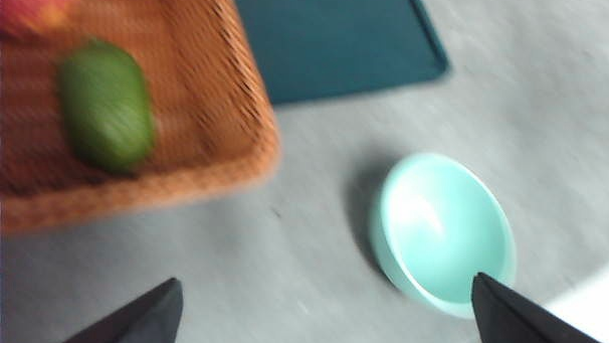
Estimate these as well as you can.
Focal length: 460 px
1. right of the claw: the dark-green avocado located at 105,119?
Nope
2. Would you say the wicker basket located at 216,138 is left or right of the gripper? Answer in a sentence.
Aligning the TCP with the wicker basket located at 216,138 requires a shift to the left.
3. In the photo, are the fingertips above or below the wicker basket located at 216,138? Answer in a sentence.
In the photo, the fingertips are below the wicker basket located at 216,138.
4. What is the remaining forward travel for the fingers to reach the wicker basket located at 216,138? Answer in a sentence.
The remaining forward travel before the fingers are even with the wicker basket located at 216,138 is 21.7 cm.
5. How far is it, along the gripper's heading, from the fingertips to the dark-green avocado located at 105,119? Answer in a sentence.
Ignoring sideways offset, the dark-green avocado located at 105,119 is ahead of the fingertips along the tool axis by 14.7 cm.
